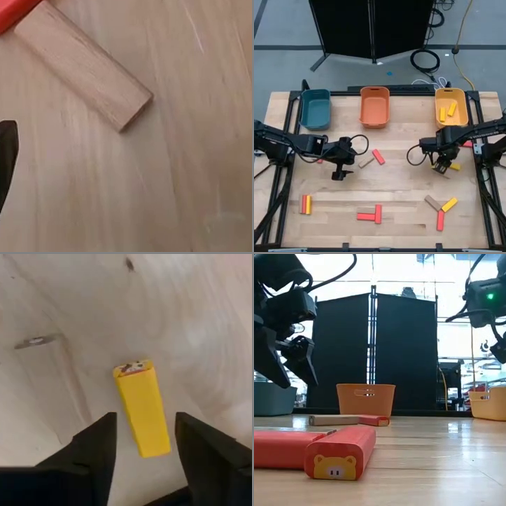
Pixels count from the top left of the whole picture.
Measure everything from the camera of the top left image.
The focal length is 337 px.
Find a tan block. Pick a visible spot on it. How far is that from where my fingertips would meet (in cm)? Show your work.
Where the fingertips would meet: at (146, 142), depth ≈ 11.0 cm
Tan block: at (83, 65), depth ≈ 17.2 cm
Ahead = object depth − fingertip depth = 17.2 − 11.0 = 6.2 cm
Right of the fingertips ≈ -2.7 cm
Down from the fingertips ≈ -2.8 cm
Distance = √(ahead² + right² + down²) = √(6.2² + (-2.7)² + (-2.8)²) = 7.3 cm
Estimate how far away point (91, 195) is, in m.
0.164
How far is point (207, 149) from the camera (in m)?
0.164
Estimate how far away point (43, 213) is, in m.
0.164
